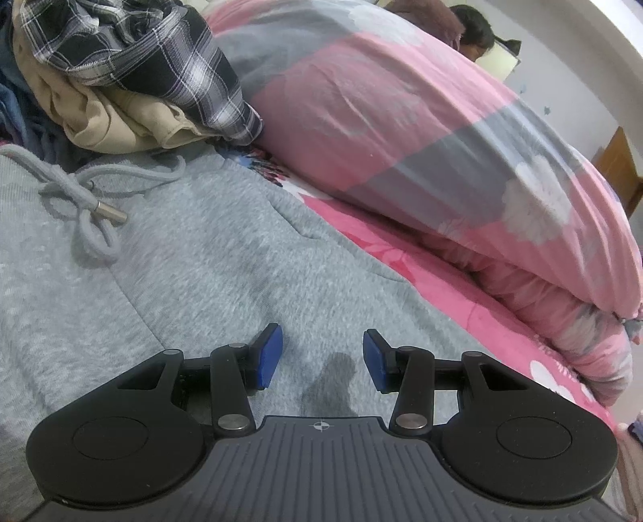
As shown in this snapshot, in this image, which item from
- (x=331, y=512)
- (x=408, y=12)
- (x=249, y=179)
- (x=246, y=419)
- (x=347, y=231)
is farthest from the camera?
(x=408, y=12)

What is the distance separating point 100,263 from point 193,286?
0.045 metres

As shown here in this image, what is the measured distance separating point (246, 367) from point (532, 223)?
1.331 ft

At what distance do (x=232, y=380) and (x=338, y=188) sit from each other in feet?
1.082

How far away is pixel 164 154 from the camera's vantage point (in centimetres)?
18.4

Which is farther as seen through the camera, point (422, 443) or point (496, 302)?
point (496, 302)

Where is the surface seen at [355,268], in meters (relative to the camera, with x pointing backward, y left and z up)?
(-0.254, -0.027, -0.003)

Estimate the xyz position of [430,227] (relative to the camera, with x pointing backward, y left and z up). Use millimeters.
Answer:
(-392, -146, 51)

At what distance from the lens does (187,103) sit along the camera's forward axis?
0.162m

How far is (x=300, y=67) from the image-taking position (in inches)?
12.09

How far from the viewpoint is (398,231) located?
1.394 feet

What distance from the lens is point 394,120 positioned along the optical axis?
0.309 metres

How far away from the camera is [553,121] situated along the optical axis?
171.7 centimetres

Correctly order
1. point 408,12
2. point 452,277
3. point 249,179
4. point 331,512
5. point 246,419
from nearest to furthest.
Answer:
1. point 331,512
2. point 246,419
3. point 249,179
4. point 452,277
5. point 408,12

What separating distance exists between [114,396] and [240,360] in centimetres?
4.4

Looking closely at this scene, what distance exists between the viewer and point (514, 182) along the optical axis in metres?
0.313

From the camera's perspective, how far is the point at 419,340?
0.238 meters

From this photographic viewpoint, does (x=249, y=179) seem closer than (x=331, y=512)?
No

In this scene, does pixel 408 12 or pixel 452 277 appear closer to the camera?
pixel 452 277

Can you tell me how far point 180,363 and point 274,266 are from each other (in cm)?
10.2

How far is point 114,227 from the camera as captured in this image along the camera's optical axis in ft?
0.394

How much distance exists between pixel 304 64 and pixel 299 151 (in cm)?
11.3

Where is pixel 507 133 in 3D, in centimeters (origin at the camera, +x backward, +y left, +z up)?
(-30.2, -23.1, 16.5)
